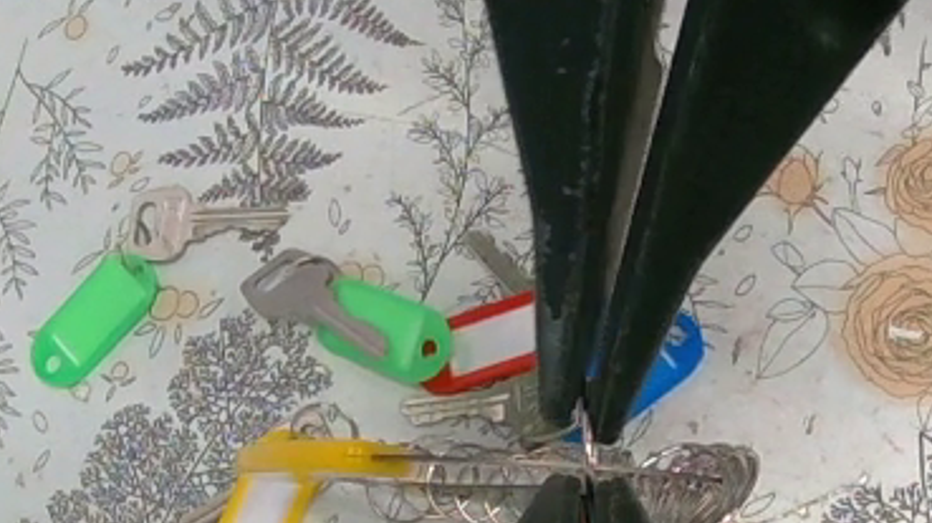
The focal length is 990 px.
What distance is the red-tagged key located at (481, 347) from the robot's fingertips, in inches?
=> About 5.4 in.
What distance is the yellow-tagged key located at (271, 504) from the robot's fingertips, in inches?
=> About 6.2 in.
